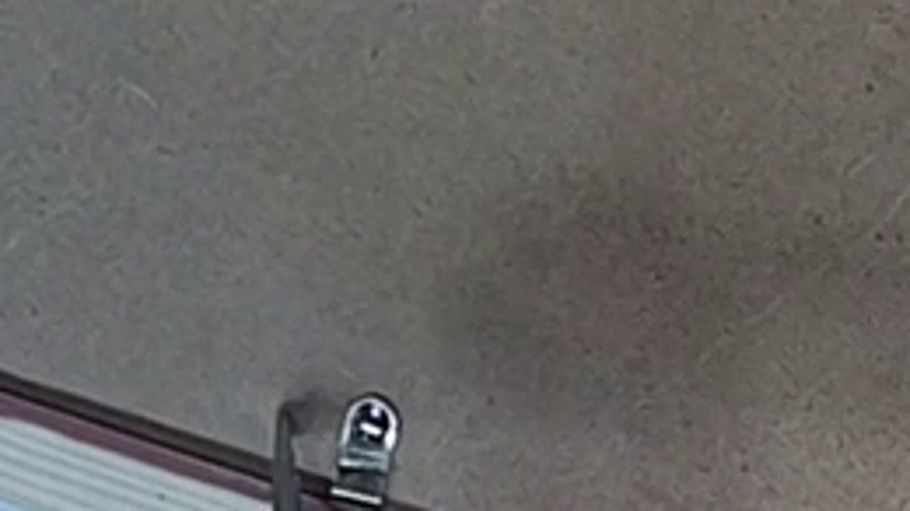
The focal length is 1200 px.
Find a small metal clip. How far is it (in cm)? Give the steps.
Position in the image: (372, 421)
Opposite edges: (356, 501), (376, 398)
Span in the image = √((376 − 356)² + (501 − 398)²) = 105 px
Physical span ≈ 1.6 cm
Distance from the camera = focal length × physical span / span in the image = 1200 × 1.6 / 105 = 18.3 cm
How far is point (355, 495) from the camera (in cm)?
17.9
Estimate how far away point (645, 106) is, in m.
0.160
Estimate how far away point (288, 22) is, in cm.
16.5
